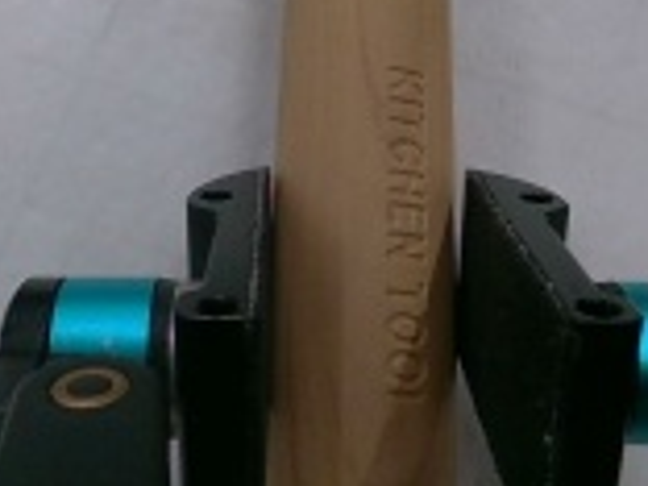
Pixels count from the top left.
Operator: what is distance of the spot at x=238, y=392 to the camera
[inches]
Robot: 2.9 in
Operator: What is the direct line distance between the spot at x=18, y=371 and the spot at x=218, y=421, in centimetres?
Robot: 1.8 cm
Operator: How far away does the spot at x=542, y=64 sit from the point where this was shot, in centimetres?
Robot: 13.1 cm
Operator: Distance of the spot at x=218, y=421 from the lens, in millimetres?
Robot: 75 mm
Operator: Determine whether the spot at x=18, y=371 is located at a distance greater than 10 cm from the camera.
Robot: Nope
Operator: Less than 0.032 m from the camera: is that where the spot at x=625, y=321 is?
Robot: Nope
